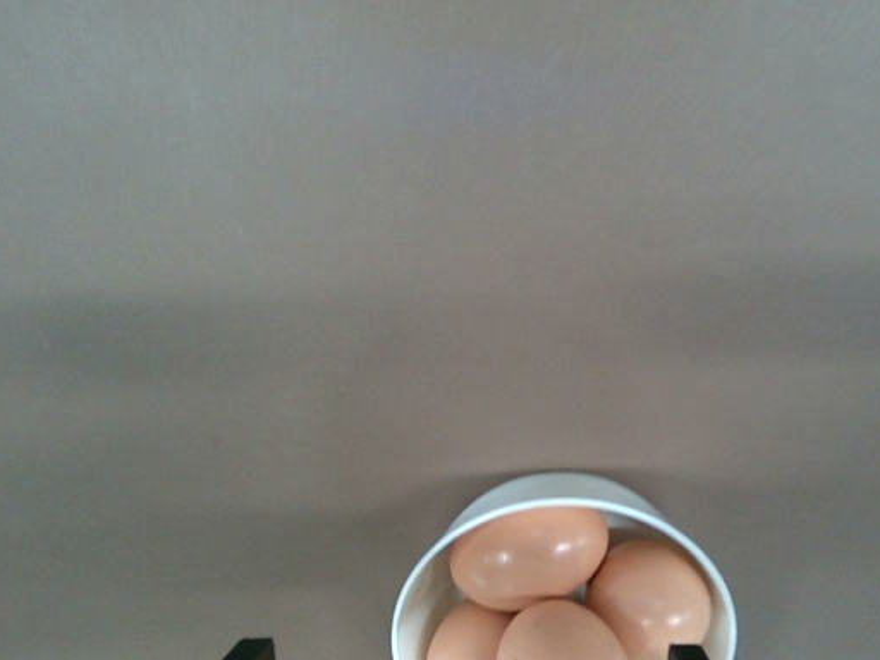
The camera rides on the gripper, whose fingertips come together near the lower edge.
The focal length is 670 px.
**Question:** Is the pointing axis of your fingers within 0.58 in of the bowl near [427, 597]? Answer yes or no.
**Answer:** no

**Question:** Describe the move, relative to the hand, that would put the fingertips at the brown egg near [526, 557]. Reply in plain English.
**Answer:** 0.5 in to the right, 0.2 in up and 2.3 in forward to reach the brown egg near [526, 557].

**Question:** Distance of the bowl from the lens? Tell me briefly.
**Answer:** Maybe 9.6 in.

